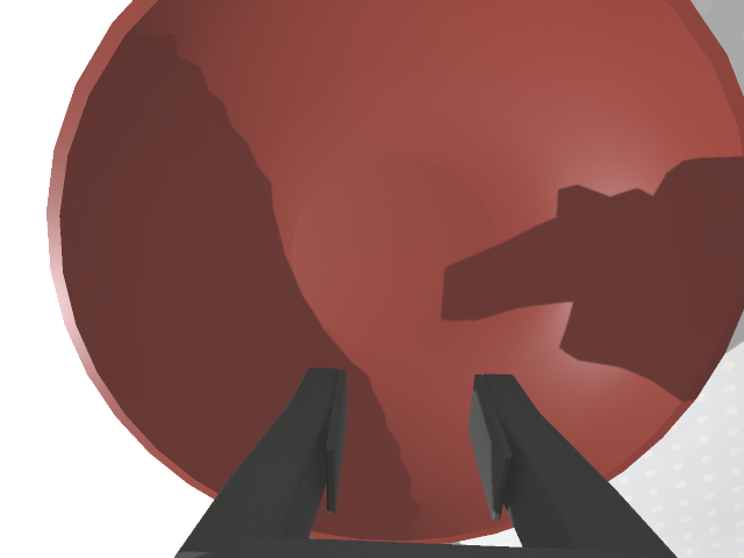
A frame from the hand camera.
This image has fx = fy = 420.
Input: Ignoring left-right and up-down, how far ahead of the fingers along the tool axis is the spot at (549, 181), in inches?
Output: 1.3in
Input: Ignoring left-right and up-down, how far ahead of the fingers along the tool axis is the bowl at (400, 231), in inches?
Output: 1.4in
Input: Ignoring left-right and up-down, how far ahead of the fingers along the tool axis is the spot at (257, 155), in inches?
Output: 1.2in
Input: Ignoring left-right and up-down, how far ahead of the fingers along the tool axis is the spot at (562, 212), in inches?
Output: 1.2in
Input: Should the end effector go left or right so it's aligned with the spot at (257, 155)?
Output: Left
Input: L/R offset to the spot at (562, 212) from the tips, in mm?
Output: 49mm to the right
